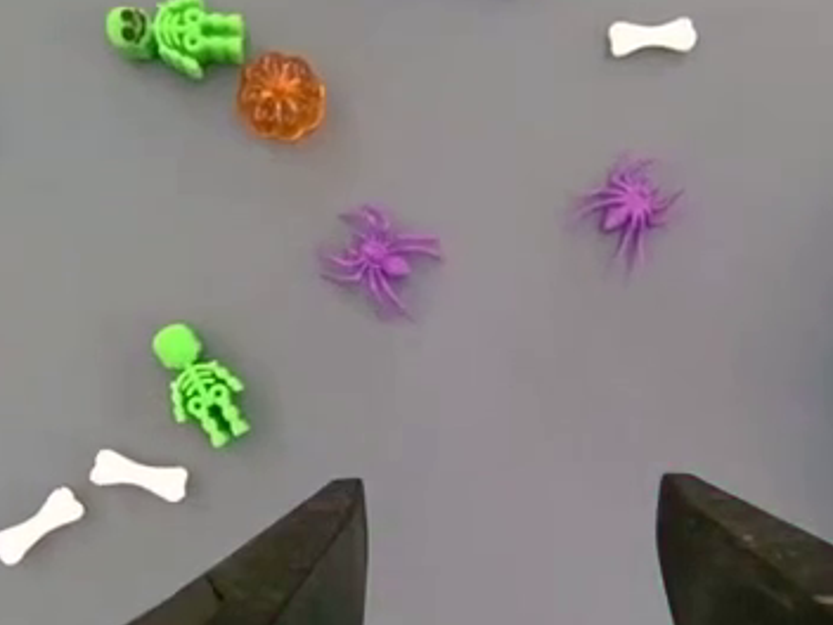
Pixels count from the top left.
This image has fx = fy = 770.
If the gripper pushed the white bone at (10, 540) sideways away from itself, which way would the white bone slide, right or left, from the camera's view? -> Left
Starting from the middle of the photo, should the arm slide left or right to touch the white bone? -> Left
